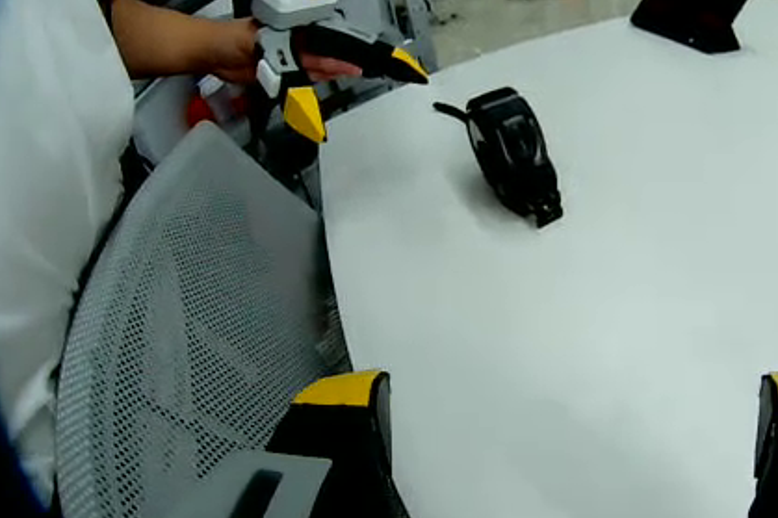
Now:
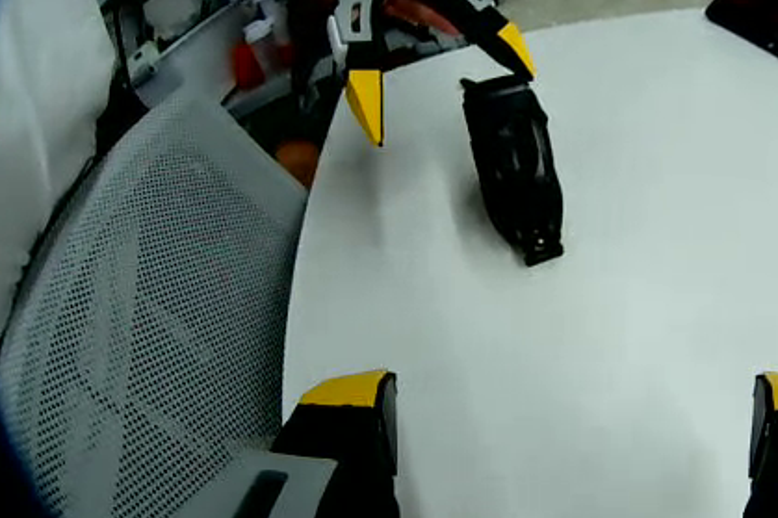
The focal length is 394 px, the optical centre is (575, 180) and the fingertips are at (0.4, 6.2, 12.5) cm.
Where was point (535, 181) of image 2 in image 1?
[535, 163]
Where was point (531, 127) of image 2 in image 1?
[530, 124]
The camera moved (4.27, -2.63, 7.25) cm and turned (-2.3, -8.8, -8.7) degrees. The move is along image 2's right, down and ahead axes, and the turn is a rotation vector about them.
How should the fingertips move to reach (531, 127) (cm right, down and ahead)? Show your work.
In image 1: (530, 124)
Lens distortion: small
Corrected for the turn = (530, 124) rotated by (2.3, 8.8, 8.7) degrees = (601, 106)
Disparity in x = 601 - 531 = 70 px
Pixels from centre = 601 - 575 = 26 px
Depth = (focal length × move right - pixels from centre × move ahead) / disparity = (394 × 4.27 - 26 × 7.25) / 70 = (1682.38 - 188.5) / 70 = 1493.88 / 70 = 21.3 cm
Right of the camera = (x - centre x) × depth / focal length = (531 - 575) × 21.3 / 394 = -2.4 cm
Down from the camera = (y - centre y) × depth / focal length = (127 - 180) × 21.3 / 394 = -2.9 cm
Offset = (right, down, depth) - fingertips = (-2.4, -2.9, 21.3) - (0.4, 6.2, 12.5) = (-2.8, -9.1, 8.8) cm
Would closing now pinch that exact spot? no
